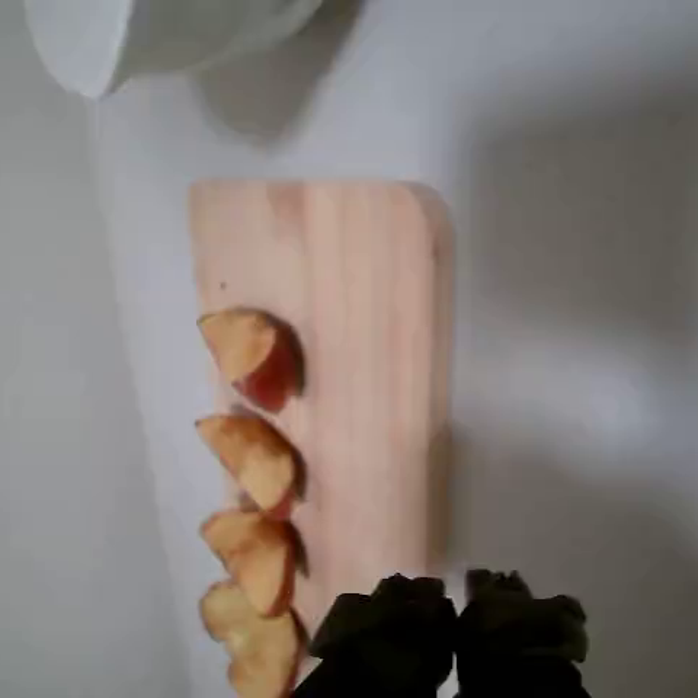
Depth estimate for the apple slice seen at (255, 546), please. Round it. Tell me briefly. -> Looks like 0.16 m.
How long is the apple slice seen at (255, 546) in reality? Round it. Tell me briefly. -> 0.04 m or so.
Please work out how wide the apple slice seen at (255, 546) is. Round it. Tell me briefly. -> My estimate is 0.02 m.
